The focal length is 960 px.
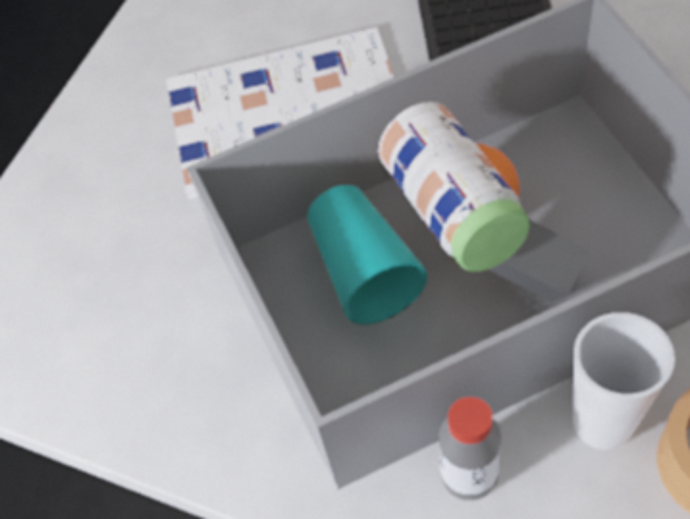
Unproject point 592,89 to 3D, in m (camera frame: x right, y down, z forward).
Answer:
(0.230, -0.155, 0.913)

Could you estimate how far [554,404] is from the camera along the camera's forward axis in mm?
766

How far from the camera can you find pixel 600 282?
82.2cm

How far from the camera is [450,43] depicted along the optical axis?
982 millimetres

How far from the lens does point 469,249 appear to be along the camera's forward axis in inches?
28.07

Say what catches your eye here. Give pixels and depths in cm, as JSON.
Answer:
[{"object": "cup", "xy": [617, 367], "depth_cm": 72.6}, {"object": "bottle", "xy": [469, 450], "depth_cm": 66.0}]

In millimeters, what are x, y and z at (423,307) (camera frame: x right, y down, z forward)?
(68, 42, 827)

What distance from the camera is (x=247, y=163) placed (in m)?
0.81

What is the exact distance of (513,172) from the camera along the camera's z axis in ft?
2.70

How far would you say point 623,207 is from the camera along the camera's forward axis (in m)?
0.86

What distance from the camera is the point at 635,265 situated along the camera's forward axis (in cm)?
82.8
